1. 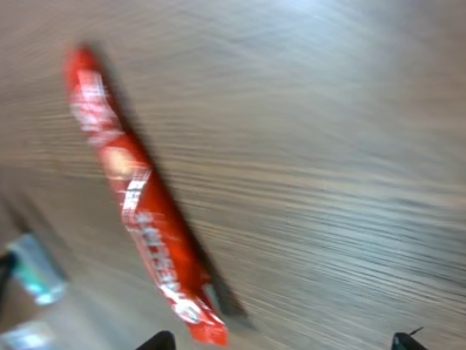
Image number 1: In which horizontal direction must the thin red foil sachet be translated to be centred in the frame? right
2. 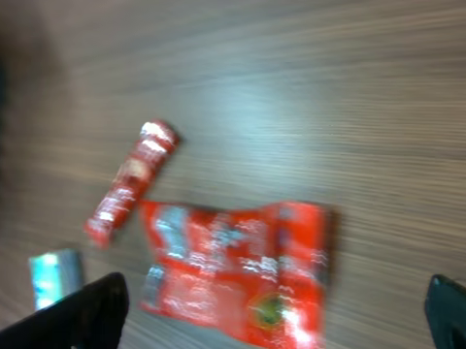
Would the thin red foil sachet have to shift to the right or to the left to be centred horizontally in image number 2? right
